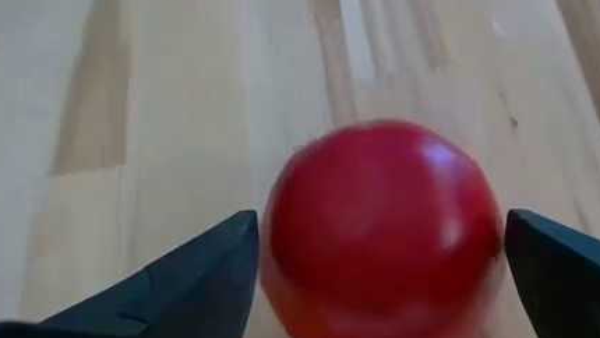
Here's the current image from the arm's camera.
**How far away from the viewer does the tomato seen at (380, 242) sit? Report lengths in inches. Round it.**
Close to 4 inches.

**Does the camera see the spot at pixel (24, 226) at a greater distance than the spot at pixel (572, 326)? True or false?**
True

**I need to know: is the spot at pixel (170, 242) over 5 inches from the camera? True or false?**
True

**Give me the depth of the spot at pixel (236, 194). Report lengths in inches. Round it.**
I'd say 7 inches.

